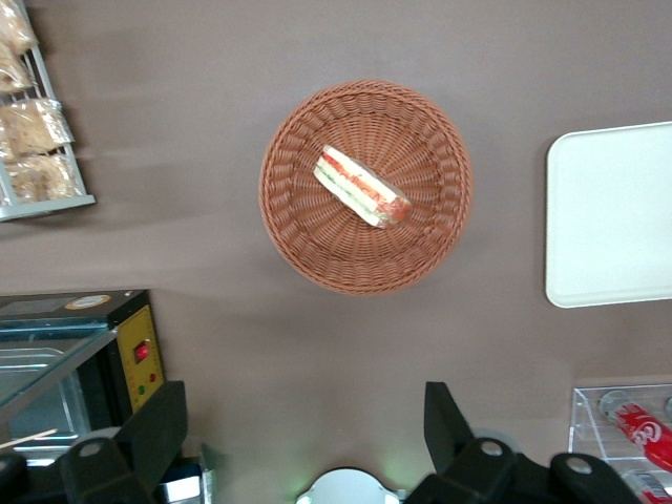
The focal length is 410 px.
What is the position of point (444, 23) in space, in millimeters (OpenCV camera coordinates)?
(145, -320, 554)

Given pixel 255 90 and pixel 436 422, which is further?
pixel 255 90

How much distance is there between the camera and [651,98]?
0.565m

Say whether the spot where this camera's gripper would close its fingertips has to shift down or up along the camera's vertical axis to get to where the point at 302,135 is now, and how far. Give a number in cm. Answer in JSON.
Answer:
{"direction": "up", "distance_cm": 22.4}

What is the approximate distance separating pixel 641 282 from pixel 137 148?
80.2 centimetres

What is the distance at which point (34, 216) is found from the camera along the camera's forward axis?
0.648 metres

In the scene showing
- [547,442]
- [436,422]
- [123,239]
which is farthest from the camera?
[547,442]

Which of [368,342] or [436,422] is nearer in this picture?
[436,422]

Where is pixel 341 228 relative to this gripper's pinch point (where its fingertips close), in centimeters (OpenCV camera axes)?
(1.6, -9.7, 45.6)

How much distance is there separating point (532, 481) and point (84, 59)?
2.386ft

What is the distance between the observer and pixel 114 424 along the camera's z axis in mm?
587

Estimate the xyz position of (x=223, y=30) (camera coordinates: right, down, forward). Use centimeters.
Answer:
(-16.3, -31.9, 56.9)

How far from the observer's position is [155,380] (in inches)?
26.33

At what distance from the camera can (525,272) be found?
63.4 cm

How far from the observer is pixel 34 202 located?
1.875ft

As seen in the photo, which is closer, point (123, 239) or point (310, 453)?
point (123, 239)

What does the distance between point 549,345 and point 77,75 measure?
839 millimetres

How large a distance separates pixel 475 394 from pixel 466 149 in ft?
1.327

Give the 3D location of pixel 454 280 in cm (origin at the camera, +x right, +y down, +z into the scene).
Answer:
(18.2, 3.7, 64.3)

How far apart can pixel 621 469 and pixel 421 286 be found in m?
0.489

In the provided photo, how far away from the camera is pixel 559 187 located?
1.964 feet

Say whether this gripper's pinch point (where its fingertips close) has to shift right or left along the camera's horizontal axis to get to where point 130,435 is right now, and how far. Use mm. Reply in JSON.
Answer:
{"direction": "left", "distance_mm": 46}

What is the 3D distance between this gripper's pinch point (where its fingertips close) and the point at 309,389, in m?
0.568

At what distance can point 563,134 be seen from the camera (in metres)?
0.582

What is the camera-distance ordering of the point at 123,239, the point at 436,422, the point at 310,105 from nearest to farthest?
the point at 436,422
the point at 310,105
the point at 123,239

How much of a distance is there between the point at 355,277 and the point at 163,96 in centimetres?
38.9

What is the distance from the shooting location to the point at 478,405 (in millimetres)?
695
